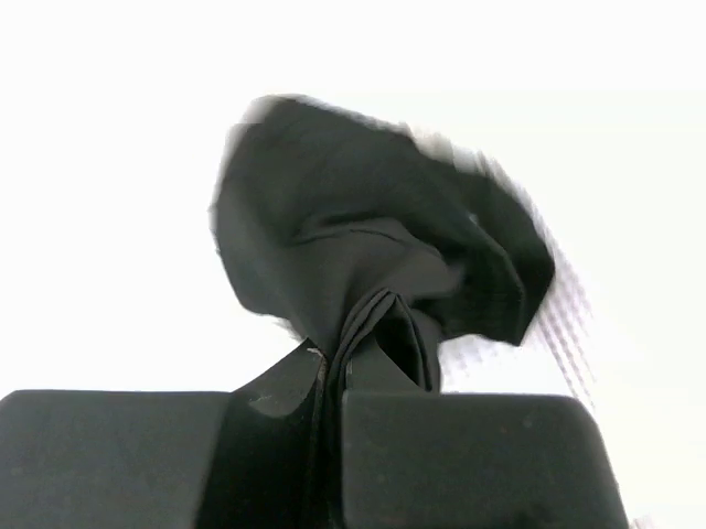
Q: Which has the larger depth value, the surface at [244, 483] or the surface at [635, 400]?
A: That's the surface at [635, 400].
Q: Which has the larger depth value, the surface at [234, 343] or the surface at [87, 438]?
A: That's the surface at [234, 343].
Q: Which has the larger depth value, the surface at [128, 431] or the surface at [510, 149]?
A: That's the surface at [510, 149].
